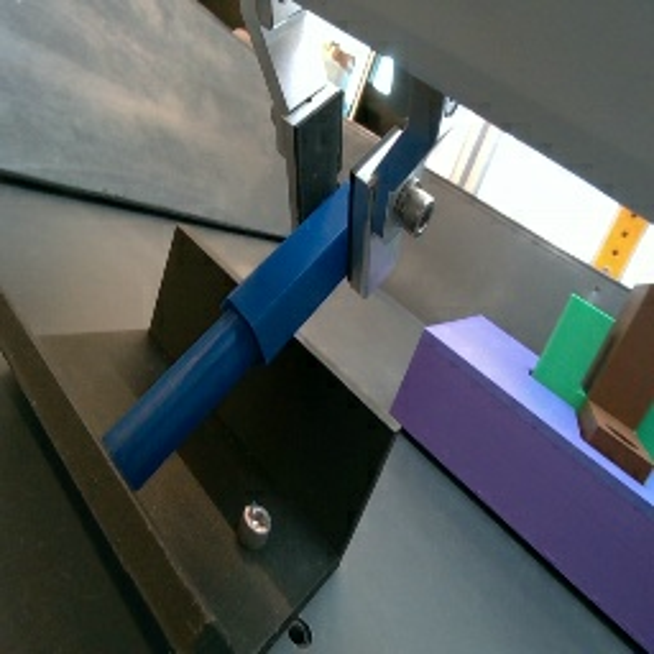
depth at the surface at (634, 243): 49.6 cm.
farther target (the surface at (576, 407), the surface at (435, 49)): The surface at (576, 407).
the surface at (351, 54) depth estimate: 246.7 cm.
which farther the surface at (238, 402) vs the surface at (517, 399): The surface at (517, 399).
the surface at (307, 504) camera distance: 14.7 cm.
